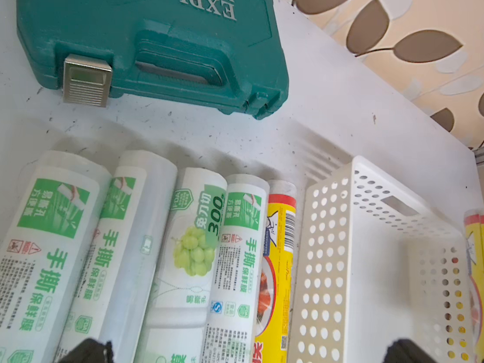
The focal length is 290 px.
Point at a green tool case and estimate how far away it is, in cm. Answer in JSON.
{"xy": [146, 15], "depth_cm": 24.6}
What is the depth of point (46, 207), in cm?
18.0
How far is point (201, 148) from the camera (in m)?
0.310
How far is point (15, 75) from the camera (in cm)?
23.1
